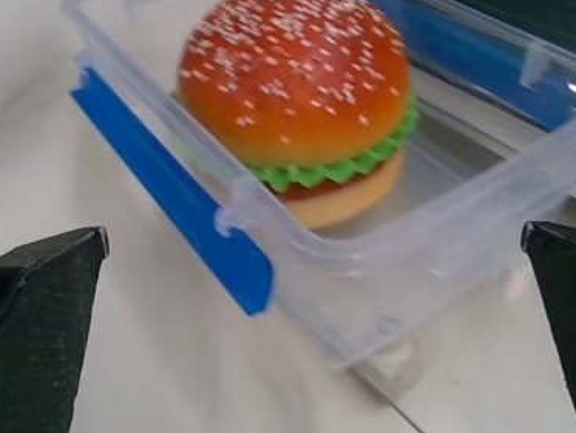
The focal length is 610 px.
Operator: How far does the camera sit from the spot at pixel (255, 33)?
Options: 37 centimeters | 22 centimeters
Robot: 22 centimeters
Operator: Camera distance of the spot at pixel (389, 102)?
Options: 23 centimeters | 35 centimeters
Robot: 23 centimeters
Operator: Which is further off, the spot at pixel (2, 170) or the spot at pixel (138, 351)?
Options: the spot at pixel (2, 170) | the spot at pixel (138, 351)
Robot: the spot at pixel (2, 170)
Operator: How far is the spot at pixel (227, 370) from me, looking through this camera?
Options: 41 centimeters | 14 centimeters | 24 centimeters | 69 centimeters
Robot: 24 centimeters
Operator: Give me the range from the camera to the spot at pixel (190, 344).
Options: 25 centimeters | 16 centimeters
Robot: 25 centimeters
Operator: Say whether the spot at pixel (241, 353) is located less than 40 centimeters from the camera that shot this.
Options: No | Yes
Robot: Yes
